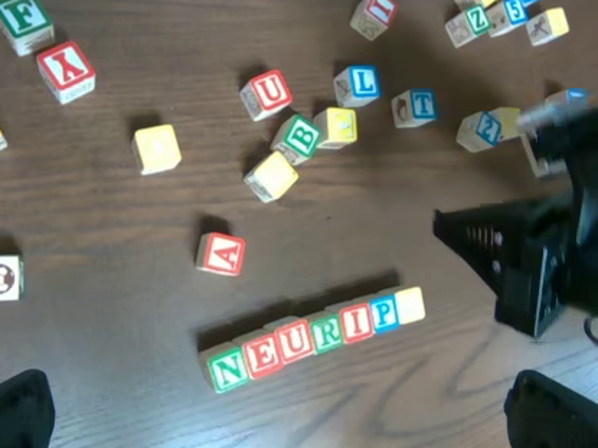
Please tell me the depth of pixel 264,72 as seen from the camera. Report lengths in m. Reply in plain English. From the look of it, pixel 264,72 is 0.438 meters from the camera.
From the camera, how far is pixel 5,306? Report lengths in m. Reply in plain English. The distance from the camera to pixel 5,306 comes out to 0.331 meters.
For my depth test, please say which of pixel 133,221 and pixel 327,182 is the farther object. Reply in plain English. Between pixel 133,221 and pixel 327,182, the greater distance from the camera belongs to pixel 327,182.
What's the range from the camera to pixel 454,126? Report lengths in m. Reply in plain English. From where the picture was taken, pixel 454,126 is about 0.530 meters away.
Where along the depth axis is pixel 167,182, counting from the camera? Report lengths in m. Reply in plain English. The distance from the camera to pixel 167,182 comes out to 0.391 meters.
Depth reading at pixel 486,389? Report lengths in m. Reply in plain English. The distance from the camera to pixel 486,389 comes out to 0.515 meters.
